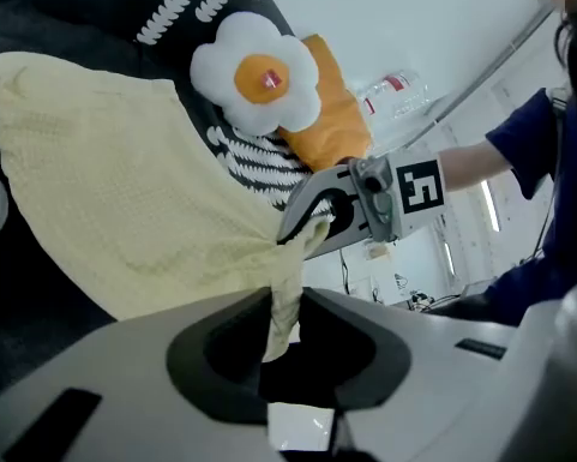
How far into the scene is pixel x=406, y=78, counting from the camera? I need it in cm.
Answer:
Maybe 76.3 cm.
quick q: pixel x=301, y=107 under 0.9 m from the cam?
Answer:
yes
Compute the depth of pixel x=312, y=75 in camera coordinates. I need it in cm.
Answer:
Roughly 36.1 cm.
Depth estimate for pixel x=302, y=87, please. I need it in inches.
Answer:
It's 14.4 in away.
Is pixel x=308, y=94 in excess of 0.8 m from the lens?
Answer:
no
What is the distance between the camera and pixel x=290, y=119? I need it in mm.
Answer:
The depth is 402 mm.
